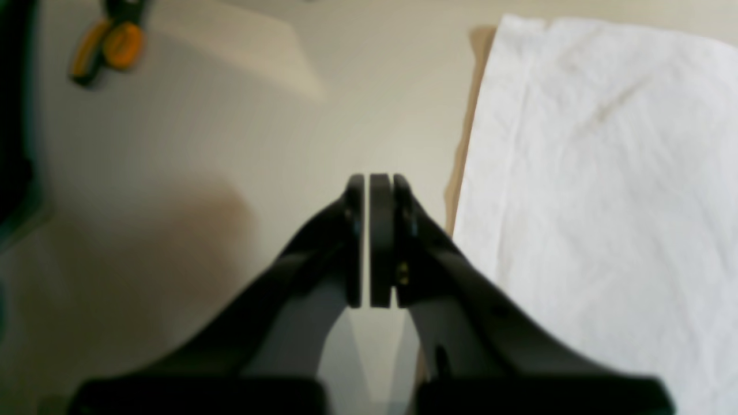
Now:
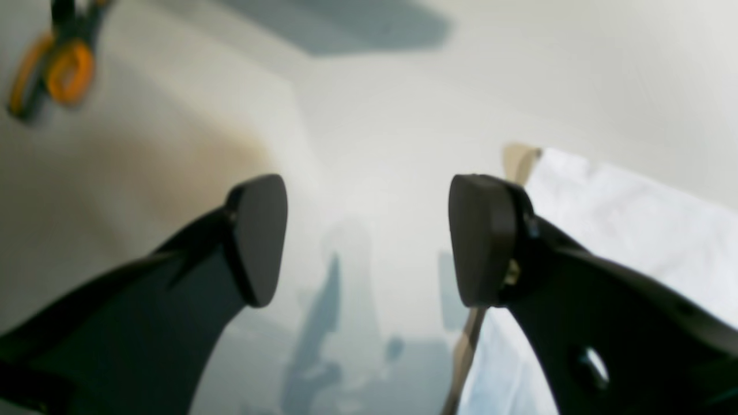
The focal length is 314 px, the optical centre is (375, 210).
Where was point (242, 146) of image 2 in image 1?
[252, 70]
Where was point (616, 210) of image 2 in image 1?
[575, 51]
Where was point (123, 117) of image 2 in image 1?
[162, 69]
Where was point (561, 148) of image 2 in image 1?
[517, 13]
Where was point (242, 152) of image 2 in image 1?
[252, 74]
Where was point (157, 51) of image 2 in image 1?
[186, 20]
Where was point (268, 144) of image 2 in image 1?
[272, 65]
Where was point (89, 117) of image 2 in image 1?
[137, 74]
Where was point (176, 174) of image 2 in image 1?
[202, 99]
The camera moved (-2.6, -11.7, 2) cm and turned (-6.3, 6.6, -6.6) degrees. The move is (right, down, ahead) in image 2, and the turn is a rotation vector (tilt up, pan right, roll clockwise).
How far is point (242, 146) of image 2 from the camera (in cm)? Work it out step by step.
Same point in image 1: (252, 70)
Lens distortion: small
With the camera's turn undone = (252, 70) rotated by (6.3, -6.6, 6.6) degrees = (220, 0)
Disparity in y = 0 − 146 = -146 px
Pixels from centre = 0 − 210 = -210 px
Depth = (focal length × move down − pixels from centre × move ahead) ÷ disparity = (314 × (-11.7) − (-210) × 2) ÷ (-146) = (-3673.8 − (-420)) ÷ (-146) = -3253.8 ÷ (-146) = 22.3 cm
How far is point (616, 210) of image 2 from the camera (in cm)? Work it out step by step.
Same point in image 1: (575, 51)
Lens distortion: small
With the camera's turn undone = (575, 51) rotated by (6.3, -6.6, 6.6) degrees = (555, 40)
Disparity in y = 40 − 210 = -170 px
Pixels from centre = 40 − 210 = -170 px
Depth = (focal length × move down − pixels from centre × move ahead) ÷ disparity = (314 × (-11.7) − (-170) × 2) ÷ (-170) = (-3673.8 − (-340)) ÷ (-170) = -3333.8 ÷ (-170) = 19.6 cm
